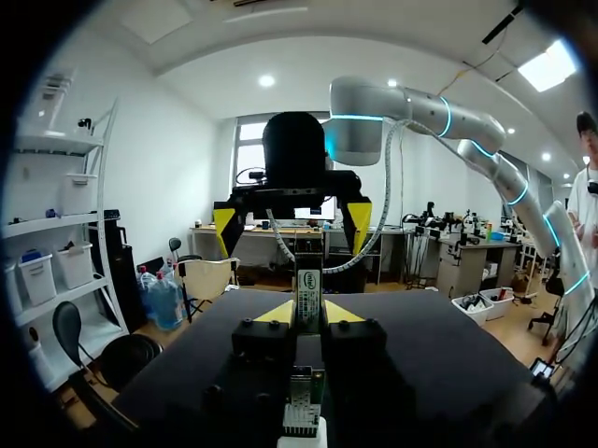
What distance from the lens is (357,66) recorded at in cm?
153.2

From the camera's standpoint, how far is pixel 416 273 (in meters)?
2.275

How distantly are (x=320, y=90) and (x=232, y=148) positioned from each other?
5.829ft

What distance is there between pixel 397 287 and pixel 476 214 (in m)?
1.891

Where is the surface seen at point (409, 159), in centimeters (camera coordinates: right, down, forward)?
(159.5, -108.9, 266.4)

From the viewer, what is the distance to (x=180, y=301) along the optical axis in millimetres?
1366

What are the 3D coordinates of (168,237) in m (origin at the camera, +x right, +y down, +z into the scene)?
(-1.761, 0.117, 2.028)

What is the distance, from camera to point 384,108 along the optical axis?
0.262 meters

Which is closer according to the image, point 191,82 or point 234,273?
point 234,273

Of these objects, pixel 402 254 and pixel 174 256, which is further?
pixel 402 254

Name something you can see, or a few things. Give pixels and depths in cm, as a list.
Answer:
- optical module [310,300]: 11.4 cm

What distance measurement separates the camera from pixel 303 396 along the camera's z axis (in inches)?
4.27

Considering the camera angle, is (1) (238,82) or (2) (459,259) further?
(1) (238,82)

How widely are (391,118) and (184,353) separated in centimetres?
56.0

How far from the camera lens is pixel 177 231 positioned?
220.5cm

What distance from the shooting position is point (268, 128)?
0.187 meters

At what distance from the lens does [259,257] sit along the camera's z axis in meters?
2.991

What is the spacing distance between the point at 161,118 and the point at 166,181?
2.700 feet
